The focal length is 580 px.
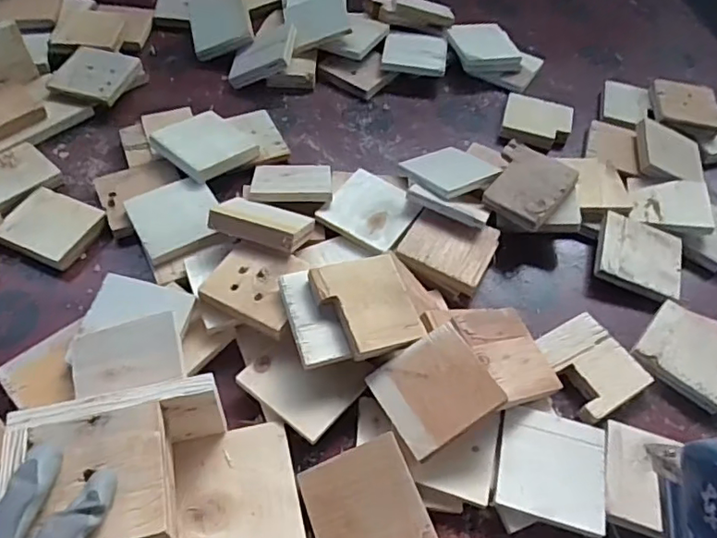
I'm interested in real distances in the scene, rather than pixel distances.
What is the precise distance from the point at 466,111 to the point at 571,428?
1.496 feet

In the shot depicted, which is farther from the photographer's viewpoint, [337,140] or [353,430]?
[337,140]

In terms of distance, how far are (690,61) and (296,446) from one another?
2.706ft

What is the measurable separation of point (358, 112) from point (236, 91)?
16.7cm

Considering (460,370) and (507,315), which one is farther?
(507,315)

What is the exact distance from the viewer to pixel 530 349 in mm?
541

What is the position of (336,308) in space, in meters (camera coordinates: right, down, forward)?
(-0.019, 0.035, 0.517)

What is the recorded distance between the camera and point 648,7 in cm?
98.1

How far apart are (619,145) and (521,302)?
0.948ft

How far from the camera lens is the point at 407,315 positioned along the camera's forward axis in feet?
1.72

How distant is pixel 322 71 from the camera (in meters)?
0.80

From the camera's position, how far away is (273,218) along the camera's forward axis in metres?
0.58

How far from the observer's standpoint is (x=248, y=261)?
560 mm

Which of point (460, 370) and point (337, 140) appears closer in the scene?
point (460, 370)

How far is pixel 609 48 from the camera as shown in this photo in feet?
2.97

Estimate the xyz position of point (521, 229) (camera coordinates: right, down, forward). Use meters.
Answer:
(0.178, -0.043, 0.633)

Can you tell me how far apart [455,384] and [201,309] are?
0.788 feet

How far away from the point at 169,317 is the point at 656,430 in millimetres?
453

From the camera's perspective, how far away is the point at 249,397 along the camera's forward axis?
51.3cm

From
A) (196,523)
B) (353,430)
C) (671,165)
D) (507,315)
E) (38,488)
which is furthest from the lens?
(671,165)

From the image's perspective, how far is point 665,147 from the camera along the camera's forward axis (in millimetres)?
720

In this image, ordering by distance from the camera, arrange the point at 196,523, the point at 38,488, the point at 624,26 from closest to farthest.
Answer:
the point at 38,488
the point at 196,523
the point at 624,26

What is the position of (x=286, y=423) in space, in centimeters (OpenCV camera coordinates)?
(-6.2, 13.3, 49.7)
